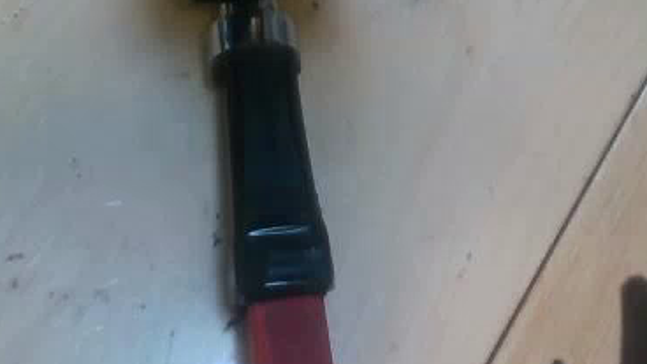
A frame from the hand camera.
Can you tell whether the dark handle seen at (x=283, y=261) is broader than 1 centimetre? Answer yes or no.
yes

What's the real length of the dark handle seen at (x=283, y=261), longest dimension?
7.1 centimetres

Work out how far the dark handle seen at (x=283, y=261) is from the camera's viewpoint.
27.2 centimetres

